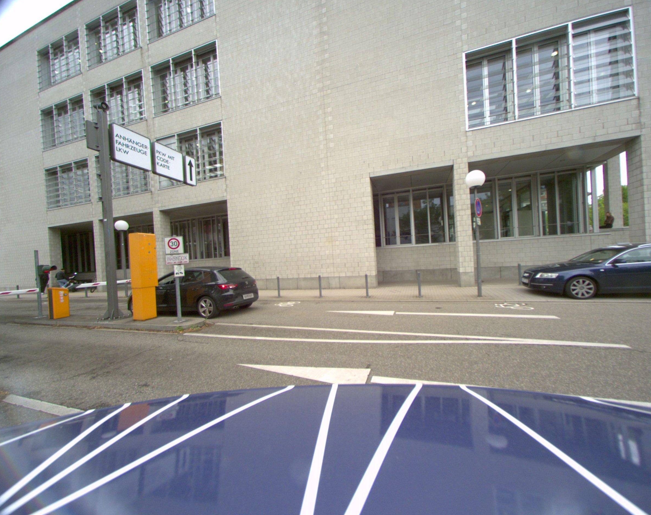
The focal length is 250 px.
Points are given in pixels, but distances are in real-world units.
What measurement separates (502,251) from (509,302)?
504 centimetres

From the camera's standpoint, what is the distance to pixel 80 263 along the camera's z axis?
71.9 feet

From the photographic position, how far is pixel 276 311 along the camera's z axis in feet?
26.7

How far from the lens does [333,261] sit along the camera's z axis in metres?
11.2

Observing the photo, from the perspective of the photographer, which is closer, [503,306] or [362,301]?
[503,306]

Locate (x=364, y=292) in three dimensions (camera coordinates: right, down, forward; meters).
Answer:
(1.62, 1.45, 10.20)

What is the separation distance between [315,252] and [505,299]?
24.3 feet

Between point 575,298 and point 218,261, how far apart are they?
1720 cm

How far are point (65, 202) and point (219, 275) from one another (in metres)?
19.8

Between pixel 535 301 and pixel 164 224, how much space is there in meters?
18.0

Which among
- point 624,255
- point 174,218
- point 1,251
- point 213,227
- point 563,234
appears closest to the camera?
point 624,255

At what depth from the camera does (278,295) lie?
10034 millimetres

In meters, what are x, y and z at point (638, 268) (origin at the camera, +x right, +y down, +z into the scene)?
(7.89, 0.28, 5.93)

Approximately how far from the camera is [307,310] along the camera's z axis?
318 inches

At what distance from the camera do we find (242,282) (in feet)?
24.2

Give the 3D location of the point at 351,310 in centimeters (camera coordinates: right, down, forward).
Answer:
(79, 160, 740)

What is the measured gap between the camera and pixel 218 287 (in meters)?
6.81

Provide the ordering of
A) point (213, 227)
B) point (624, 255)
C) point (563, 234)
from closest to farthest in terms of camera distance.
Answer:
point (624, 255) → point (563, 234) → point (213, 227)

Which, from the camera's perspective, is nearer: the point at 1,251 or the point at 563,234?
the point at 563,234

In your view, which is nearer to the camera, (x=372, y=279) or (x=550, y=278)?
(x=550, y=278)

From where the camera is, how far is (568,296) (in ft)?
21.8

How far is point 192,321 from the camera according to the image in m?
7.34

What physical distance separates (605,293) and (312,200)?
33.5ft
